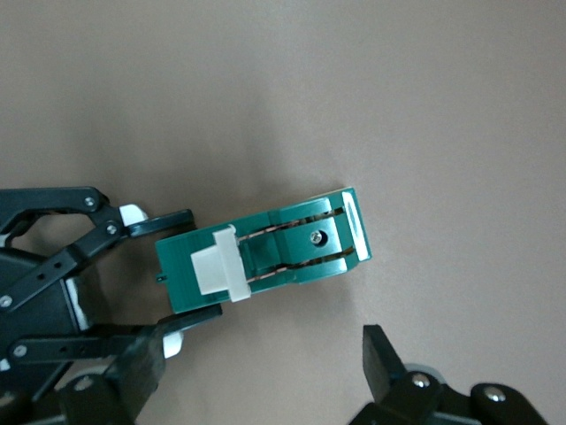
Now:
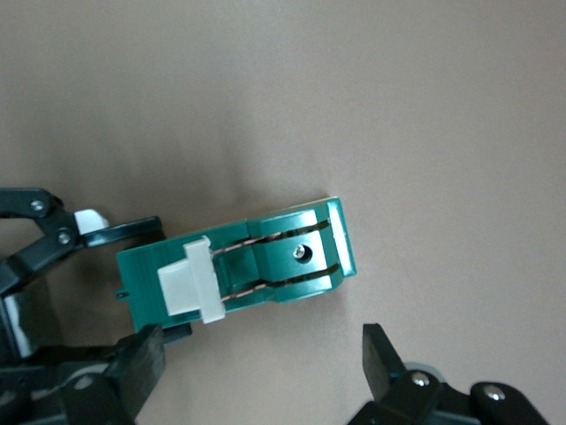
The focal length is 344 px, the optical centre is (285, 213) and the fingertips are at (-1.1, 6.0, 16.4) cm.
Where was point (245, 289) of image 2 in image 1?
[268, 271]
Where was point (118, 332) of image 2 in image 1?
[158, 312]
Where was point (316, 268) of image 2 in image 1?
[331, 251]
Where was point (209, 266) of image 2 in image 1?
[235, 251]
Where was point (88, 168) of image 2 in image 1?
[130, 168]
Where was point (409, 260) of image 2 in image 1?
[424, 246]
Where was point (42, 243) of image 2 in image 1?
[93, 233]
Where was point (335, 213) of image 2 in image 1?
[350, 202]
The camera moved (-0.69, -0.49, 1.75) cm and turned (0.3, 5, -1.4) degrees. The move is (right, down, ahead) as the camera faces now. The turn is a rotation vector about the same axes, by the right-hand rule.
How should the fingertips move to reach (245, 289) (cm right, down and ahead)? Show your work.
Match in image 1: (268, 271)
Lens distortion: small
Corrected for the turn = (268, 271) rotated by (-0.3, -5, 1.4) degrees = (236, 273)
Disparity in y = 273 - 289 = -16 px
Pixels from centre = 273 - 213 = 60 px
Depth = (focal length * move down - pixels from centre * move ahead) / disparity = (344 * (-0.49) - 60 * 1.75) / (-16) = (-168.56 - 105) / (-16) = -273.56 / (-16) = 17.1 cm
Right of the camera = (x - centre x) * depth / focal length = (245 - 285) * 17.1 / 344 = -2.0 cm
Down from the camera = (y - centre y) * depth / focal length = (289 - 213) * 17.1 / 344 = 3.8 cm
Offset = (right, down, depth) - fingertips = (-2.0, 3.8, 17.1) - (-1.1, 6.0, 16.4) = (-0.9, -2.2, 0.7) cm
Would closing now pinch that exact spot? no
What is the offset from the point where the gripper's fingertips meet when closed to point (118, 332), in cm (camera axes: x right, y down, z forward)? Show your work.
Match in image 1: (158, 312)
Lens distortion: small
Corrected for the turn = (158, 312) rotated by (-0.3, -5, 1.4) degrees = (120, 314)
Disparity in y = 314 - 332 = -18 px
Pixels from centre = 314 - 213 = 101 px
Depth = (focal length * move down - pixels from centre * move ahead) / disparity = (344 * (-0.49) - 101 * 1.75) / (-18) = (-168.56 - 176.75) / (-18) = -345.31 / (-18) = 19.2 cm
Right of the camera = (x - centre x) * depth / focal length = (118 - 285) * 19.2 / 344 = -9.3 cm
Down from the camera = (y - centre y) * depth / focal length = (332 - 213) * 19.2 / 344 = 6.6 cm
Offset = (right, down, depth) - fingertips = (-9.3, 6.6, 19.2) - (-1.1, 6.0, 16.4) = (-8.2, 0.6, 2.8) cm
Would closing now pinch that exact spot? no
